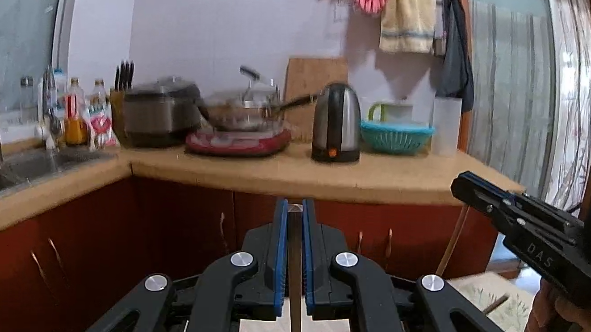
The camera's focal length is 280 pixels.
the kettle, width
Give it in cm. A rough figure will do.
I'd put it at 13 centimeters.
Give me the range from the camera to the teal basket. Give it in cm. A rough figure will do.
86 centimeters.
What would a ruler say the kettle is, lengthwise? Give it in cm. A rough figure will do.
22 centimeters.
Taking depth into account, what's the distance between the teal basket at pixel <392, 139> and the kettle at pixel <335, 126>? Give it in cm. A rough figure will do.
Straight line: 24 centimeters.
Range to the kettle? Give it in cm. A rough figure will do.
That's 75 centimeters.
